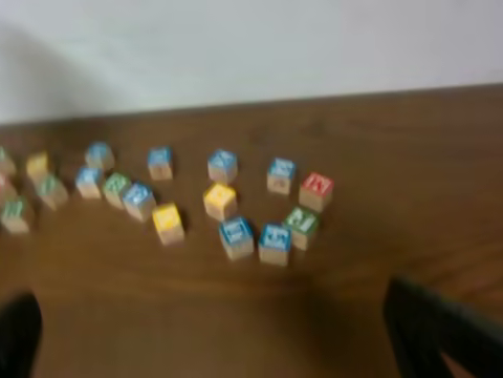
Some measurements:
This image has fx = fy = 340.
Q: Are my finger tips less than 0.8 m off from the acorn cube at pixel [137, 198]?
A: Yes
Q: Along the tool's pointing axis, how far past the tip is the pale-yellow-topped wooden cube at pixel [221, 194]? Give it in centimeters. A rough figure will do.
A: 30 cm
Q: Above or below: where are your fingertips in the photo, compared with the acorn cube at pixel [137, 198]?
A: Below
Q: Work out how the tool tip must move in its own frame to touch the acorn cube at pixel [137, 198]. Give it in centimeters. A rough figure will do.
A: Left: 9 cm, down: 12 cm, forward: 32 cm
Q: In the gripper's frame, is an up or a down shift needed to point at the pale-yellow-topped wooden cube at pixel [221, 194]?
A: Down
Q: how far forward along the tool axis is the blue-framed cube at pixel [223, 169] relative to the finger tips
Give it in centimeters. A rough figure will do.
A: 35 cm
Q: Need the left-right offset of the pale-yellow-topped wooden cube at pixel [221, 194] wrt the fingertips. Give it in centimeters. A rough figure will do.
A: Right: 2 cm
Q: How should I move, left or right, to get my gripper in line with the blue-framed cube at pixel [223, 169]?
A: Right
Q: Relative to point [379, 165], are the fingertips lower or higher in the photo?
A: Lower
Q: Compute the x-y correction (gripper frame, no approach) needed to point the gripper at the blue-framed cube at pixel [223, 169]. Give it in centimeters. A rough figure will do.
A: Right: 2 cm, down: 9 cm
